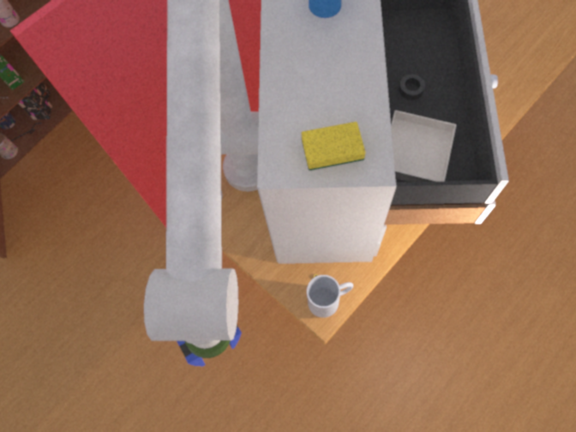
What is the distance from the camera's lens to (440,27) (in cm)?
113.3

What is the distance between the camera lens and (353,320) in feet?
6.730

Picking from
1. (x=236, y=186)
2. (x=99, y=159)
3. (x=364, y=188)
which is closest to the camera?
(x=364, y=188)

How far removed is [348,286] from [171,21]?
0.688 meters

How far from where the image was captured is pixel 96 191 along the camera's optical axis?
2322mm

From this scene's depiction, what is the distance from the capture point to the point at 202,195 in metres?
0.719

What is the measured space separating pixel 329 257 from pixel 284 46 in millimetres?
512

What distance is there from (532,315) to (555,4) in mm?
1146

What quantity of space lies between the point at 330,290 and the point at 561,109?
1716 millimetres

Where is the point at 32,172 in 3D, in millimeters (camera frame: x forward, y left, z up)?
(2373, 1125, 190)

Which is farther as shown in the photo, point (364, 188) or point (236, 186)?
point (236, 186)

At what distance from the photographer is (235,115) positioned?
1111 mm

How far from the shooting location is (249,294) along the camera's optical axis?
211.4cm

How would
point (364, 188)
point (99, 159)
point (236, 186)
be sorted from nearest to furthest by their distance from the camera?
point (364, 188) < point (236, 186) < point (99, 159)

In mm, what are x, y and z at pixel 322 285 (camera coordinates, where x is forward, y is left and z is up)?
(1251, -84, -166)

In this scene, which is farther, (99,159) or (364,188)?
(99,159)

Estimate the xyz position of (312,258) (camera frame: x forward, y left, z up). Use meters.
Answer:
(1.272, -0.060, -0.104)

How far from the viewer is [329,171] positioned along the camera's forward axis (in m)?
0.900

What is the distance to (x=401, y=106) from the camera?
1.064 meters

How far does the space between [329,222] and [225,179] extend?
456 mm

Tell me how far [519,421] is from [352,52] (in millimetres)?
1569

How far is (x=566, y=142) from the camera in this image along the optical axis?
2283mm
